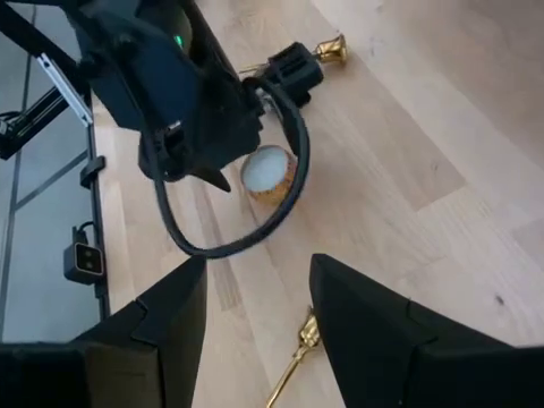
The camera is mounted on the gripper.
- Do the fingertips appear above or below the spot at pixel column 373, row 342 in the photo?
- In the photo, the fingertips are above the spot at pixel column 373, row 342.
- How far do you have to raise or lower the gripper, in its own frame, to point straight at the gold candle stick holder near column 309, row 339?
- You'd move 170 millimeters down.
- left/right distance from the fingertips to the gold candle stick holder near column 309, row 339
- From here, 67 millimeters to the right.
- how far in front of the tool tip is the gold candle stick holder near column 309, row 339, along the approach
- Approx. 169 millimeters.
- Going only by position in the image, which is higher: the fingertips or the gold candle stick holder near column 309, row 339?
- The fingertips are higher in the image.
